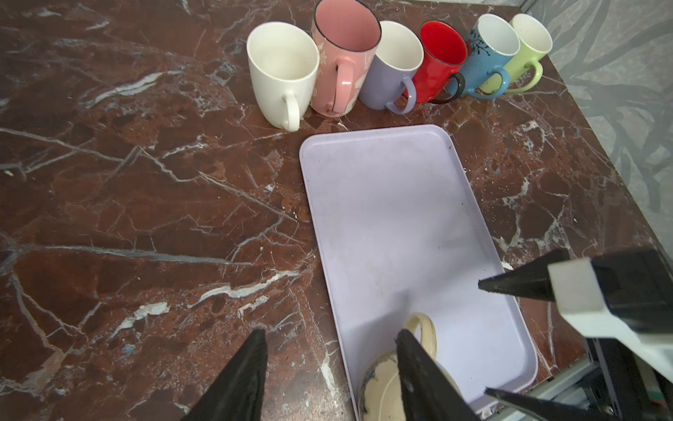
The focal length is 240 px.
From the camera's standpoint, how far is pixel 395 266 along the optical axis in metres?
0.332

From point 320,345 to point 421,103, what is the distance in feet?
1.356

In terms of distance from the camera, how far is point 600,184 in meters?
0.492

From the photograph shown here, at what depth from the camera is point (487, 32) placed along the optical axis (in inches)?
15.90

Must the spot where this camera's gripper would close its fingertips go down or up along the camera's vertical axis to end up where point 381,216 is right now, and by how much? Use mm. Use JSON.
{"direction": "up", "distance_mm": 42}

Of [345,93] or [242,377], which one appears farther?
[345,93]

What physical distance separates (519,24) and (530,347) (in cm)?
50.8

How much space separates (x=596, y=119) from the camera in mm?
575

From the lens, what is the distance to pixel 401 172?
381mm

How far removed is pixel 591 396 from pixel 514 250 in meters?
0.206

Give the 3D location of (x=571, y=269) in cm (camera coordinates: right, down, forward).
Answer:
(13.3, 3.1, 13.2)

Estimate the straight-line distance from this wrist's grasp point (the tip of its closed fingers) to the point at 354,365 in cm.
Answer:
22.7

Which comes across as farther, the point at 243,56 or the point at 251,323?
the point at 243,56

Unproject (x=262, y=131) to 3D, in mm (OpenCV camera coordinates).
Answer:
(-108, -108, 349)

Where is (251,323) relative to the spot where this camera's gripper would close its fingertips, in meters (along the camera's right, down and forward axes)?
(-0.096, 0.073, 0.180)

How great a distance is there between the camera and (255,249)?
298 millimetres

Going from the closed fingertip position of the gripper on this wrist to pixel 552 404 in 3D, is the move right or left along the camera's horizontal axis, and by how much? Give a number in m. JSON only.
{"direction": "right", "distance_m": 0.155}

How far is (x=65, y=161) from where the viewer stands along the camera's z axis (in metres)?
0.279

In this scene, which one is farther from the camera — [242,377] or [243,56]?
[243,56]

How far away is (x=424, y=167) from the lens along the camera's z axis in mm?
394

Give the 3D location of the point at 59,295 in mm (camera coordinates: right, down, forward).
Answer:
(-283, 83, 242)

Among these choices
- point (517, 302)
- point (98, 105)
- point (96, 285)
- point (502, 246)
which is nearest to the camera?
point (96, 285)

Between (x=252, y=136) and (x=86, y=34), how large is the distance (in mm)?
264

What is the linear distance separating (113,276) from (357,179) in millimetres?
314

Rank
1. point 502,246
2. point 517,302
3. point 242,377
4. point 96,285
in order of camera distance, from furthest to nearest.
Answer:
point 502,246 > point 517,302 > point 96,285 > point 242,377

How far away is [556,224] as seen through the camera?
1.412 feet

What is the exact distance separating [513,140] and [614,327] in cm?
45.4
